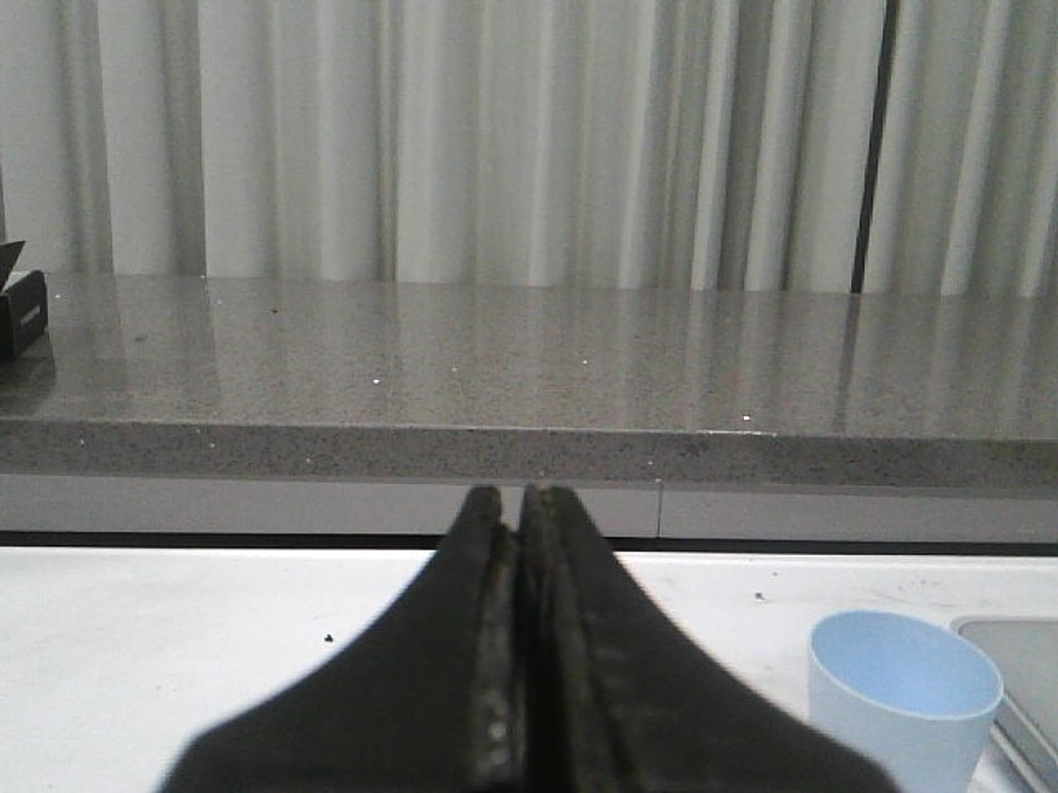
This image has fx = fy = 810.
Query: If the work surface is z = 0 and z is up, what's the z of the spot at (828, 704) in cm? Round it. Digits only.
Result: 6
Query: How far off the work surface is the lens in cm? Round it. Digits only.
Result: 29
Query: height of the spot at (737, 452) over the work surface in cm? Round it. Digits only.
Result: 8
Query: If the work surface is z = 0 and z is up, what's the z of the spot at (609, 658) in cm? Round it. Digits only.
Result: 24
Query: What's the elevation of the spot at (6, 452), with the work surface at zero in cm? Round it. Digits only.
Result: 7
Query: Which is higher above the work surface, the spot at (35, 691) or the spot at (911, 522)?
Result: spot at (911, 522)
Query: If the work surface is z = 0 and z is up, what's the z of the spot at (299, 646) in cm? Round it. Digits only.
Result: 0
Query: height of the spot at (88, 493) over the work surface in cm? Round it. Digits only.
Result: 4
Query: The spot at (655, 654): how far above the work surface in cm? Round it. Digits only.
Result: 24
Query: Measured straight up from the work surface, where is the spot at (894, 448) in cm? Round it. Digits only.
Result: 9
